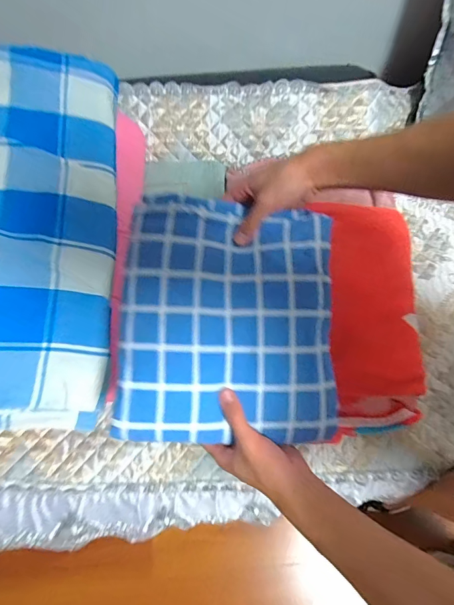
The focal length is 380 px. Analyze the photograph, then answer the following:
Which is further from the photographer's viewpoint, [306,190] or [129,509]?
[129,509]

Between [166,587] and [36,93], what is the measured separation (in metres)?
1.10

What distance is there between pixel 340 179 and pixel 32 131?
0.47 m

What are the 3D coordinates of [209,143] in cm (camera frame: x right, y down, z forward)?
(-3.7, -33.3, 79.3)

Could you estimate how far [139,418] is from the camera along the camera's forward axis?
15.23 inches

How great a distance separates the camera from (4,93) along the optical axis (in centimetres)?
58.0

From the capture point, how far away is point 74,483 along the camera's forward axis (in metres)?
0.66

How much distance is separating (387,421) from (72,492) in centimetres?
54.3

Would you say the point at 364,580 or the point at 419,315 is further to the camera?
the point at 419,315

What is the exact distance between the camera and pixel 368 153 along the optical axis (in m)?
0.38

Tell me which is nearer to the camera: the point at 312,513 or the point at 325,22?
the point at 312,513

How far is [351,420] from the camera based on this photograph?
0.58 m

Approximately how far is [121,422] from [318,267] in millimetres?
270

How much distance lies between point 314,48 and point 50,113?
0.58 metres

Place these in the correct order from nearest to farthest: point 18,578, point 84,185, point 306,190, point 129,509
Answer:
point 306,190 → point 84,185 → point 129,509 → point 18,578

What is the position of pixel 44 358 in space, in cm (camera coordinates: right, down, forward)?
(-23.9, 7.4, 49.6)

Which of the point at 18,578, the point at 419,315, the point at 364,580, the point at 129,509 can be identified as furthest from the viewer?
the point at 18,578

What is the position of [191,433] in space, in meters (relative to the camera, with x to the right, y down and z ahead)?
(-0.037, 0.137, 0.395)

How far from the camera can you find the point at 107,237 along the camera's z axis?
1.890 feet

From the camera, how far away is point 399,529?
946mm

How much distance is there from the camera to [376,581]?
0.31 meters

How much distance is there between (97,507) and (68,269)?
426 millimetres

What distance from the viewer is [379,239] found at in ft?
2.09
